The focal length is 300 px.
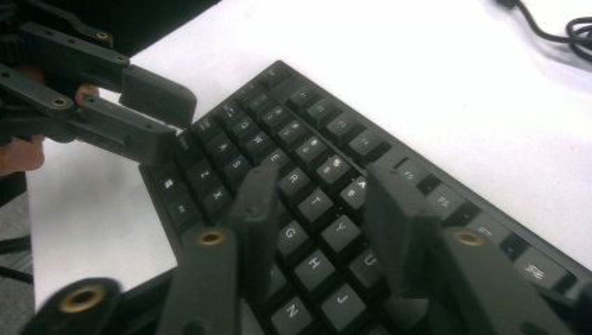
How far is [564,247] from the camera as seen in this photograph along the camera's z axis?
4.97 inches

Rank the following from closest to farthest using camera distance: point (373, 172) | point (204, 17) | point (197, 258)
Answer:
point (197, 258) < point (373, 172) < point (204, 17)

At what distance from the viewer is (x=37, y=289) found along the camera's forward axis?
7.59 inches

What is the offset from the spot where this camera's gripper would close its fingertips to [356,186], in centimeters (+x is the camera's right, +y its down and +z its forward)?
(2.0, 0.2, 3.2)

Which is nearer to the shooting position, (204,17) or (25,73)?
(25,73)

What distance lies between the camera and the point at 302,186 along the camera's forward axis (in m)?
0.154

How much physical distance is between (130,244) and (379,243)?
0.545 feet

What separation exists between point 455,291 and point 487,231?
0.240 ft

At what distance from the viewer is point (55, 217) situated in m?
0.226

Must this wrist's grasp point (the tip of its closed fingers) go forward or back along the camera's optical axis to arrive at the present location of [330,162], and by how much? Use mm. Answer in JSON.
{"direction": "forward", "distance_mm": 43}

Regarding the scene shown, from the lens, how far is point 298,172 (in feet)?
0.523

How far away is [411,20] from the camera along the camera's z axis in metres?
0.240

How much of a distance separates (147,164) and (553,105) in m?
0.219

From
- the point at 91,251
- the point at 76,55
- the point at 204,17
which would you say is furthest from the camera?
the point at 204,17

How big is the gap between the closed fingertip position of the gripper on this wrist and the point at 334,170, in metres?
0.042

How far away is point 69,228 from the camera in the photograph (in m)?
0.215

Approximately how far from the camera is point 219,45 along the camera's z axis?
30.1 centimetres

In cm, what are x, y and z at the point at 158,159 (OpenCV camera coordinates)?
(-7.0, -0.4, 15.5)

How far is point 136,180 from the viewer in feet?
0.730

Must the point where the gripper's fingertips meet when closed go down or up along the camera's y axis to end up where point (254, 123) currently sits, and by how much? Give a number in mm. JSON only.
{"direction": "up", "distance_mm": 34}

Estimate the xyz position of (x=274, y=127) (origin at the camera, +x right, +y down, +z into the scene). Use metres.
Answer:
(-0.013, -0.024, 0.184)

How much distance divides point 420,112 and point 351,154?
0.203 feet

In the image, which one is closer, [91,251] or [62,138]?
[62,138]

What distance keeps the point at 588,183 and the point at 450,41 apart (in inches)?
4.96

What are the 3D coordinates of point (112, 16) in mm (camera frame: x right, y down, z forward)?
(-211, -175, 347)

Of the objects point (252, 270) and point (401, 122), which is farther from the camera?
point (401, 122)

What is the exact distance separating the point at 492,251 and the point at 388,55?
0.191m
